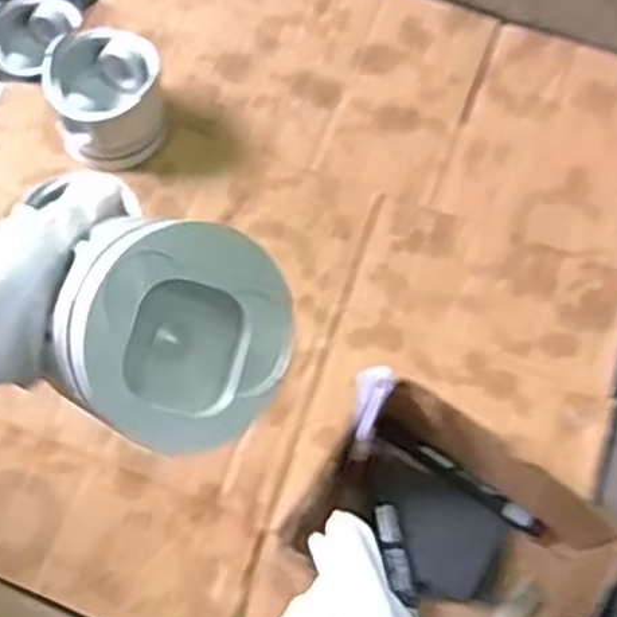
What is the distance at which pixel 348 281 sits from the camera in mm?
814

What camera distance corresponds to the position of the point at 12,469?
722mm

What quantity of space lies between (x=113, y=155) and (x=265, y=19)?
0.754ft

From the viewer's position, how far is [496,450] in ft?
2.295

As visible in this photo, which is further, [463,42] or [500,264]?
[463,42]

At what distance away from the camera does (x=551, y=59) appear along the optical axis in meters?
0.916

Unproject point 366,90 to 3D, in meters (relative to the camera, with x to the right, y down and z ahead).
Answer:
(0.053, -0.215, 0.883)

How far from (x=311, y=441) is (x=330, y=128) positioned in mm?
310

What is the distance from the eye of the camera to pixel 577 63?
0.919 metres

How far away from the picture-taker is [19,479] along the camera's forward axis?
720mm

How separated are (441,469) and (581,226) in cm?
27.3

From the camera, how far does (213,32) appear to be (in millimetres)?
897

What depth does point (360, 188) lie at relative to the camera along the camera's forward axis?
2.781 feet

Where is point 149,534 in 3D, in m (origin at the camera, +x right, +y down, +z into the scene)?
(-0.133, 0.189, 0.718)

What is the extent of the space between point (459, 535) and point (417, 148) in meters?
0.364

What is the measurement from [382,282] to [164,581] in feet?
1.069

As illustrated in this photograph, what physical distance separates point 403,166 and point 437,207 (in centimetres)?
5.2

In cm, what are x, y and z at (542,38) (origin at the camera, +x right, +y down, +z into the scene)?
(22.8, -27.1, 92.9)

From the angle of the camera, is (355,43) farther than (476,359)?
Yes

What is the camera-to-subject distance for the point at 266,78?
882 mm
